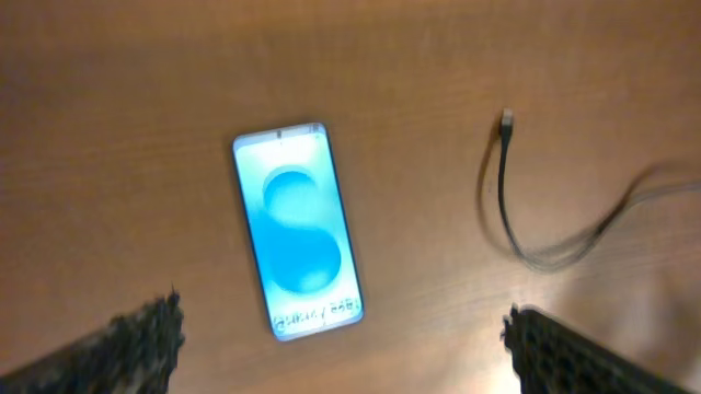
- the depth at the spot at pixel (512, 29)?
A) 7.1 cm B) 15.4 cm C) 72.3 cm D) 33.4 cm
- D) 33.4 cm
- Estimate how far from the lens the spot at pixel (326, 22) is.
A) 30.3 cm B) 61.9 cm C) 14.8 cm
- A) 30.3 cm
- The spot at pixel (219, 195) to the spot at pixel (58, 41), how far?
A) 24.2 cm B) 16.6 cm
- B) 16.6 cm
